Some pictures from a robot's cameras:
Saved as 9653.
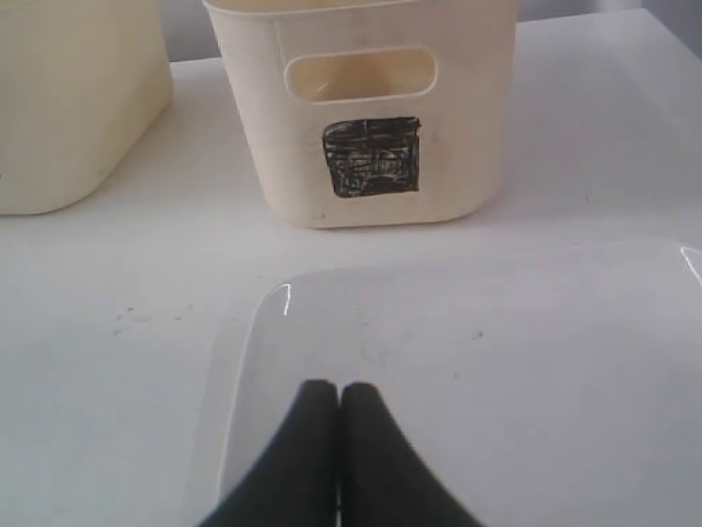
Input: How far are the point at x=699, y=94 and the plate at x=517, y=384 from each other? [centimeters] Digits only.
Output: 33.8
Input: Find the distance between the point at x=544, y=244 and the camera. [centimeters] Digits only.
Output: 41.4
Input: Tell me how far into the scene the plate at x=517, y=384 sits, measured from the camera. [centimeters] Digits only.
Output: 33.3
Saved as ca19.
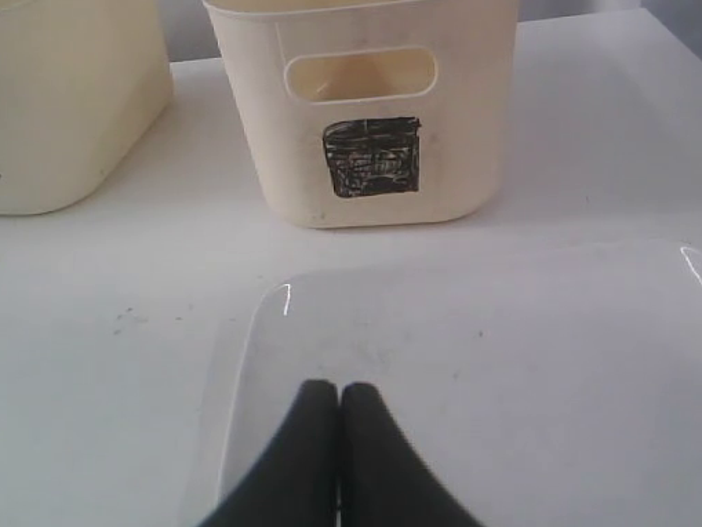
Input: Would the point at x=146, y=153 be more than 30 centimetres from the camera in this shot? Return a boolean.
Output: True
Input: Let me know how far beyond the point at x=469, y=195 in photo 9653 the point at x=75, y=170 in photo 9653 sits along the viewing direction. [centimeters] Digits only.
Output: 7.3
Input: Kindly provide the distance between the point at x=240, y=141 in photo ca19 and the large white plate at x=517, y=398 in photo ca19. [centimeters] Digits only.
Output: 35.2
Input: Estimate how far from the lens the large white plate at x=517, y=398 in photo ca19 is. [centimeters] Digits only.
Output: 32.6
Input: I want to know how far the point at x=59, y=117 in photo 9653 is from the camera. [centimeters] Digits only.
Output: 46.8
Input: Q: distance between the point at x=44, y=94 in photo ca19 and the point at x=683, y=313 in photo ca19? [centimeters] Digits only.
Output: 40.9
